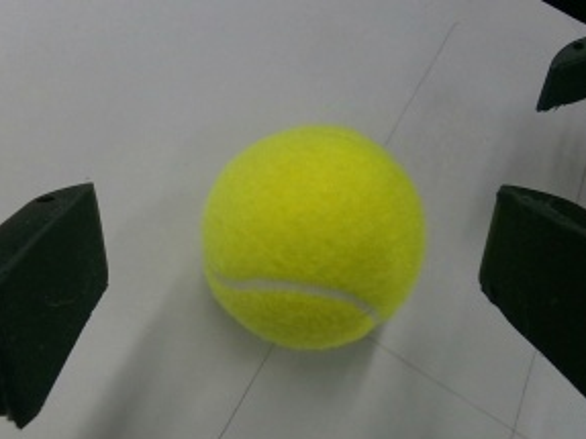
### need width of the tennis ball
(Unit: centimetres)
about 6.0 centimeters

